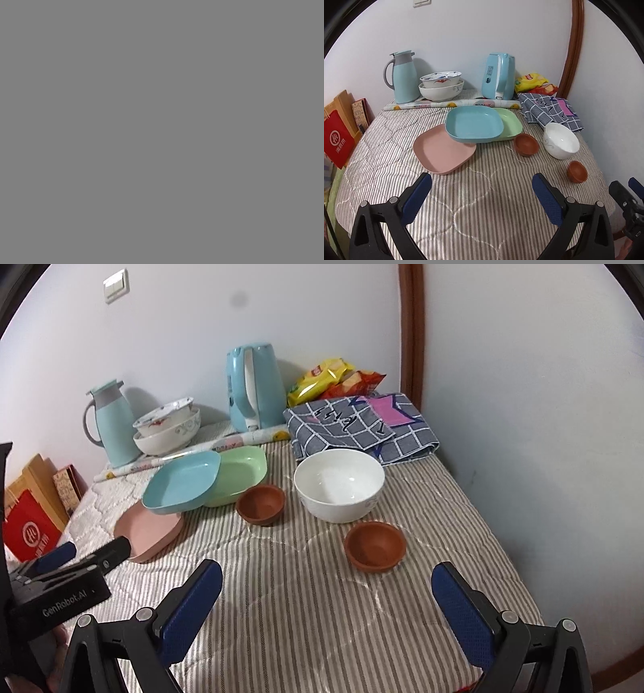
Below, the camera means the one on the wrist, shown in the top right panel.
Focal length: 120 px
In terms of depth, which comes first from the camera: the blue plate @ (474, 124) or the rolled sheet @ (452, 104)? Use a full sentence.
Between the blue plate @ (474, 124) and the rolled sheet @ (452, 104), the one closer to the camera is the blue plate.

How much is the distance from the checked cloth @ (550, 112) to the blue thermos jug @ (404, 77) (cm)? A rough figure will do. Use a full sentence.
The blue thermos jug @ (404, 77) lies at a distance from the checked cloth @ (550, 112) of about 61 centimetres.

depth from camera for the pink plate @ (444, 149)
[cm] A rough figure will do. Use a full sentence.
From where the picture was taken, the pink plate @ (444, 149) is about 30 centimetres away.

How much is the distance from the spot at pixel (517, 194) to the pink plate @ (444, 149) (cm)? A rough figure will do. Reply in plain English.
Straight-line distance, the spot at pixel (517, 194) to the pink plate @ (444, 149): 21 centimetres.

camera to the blue thermos jug @ (404, 77) distance pls
[cm] A rough figure will do. Use a full sentence.
Measured from the camera, the blue thermos jug @ (404, 77) is 39 centimetres away.

